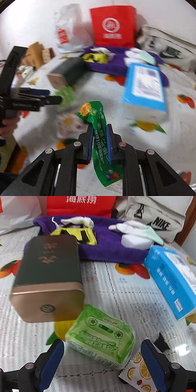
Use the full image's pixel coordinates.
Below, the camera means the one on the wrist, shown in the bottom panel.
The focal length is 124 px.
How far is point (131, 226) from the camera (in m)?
0.28
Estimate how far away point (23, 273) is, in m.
0.11
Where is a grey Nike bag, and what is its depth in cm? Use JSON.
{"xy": [153, 217], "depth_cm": 34.7}
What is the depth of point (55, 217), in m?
0.28
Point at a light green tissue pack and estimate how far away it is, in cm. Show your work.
Position in the image: (102, 340)
Endpoints: (73, 323), (131, 352)
Apparent size = √((131 - 73)² + (352 - 323)²) = 65 px
True size ≈ 7.4 cm
Distance from the camera = focal length × true size / apparent size = 124 × 7.4 / 65 = 14.1 cm
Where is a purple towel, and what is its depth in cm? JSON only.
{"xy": [110, 253], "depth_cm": 22.3}
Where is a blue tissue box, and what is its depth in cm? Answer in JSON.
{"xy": [175, 277], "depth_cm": 18.8}
